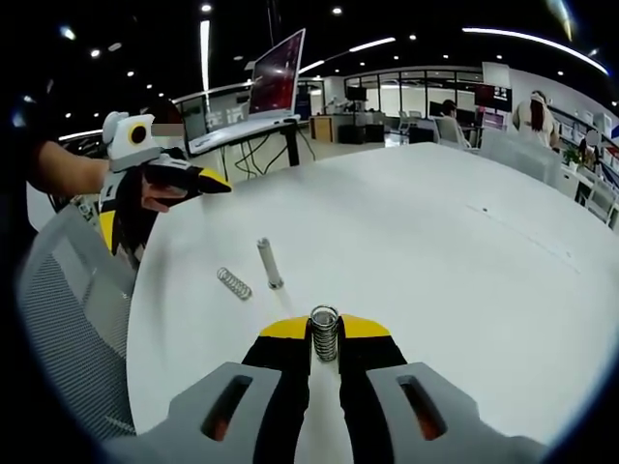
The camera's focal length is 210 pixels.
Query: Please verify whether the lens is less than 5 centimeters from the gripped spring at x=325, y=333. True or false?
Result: false
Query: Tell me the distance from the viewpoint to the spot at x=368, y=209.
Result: ~33.4 centimeters
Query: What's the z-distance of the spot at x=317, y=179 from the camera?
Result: ~48.1 centimeters
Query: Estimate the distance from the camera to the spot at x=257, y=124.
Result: ~44.0 centimeters
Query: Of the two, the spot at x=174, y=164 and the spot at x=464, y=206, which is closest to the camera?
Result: the spot at x=174, y=164
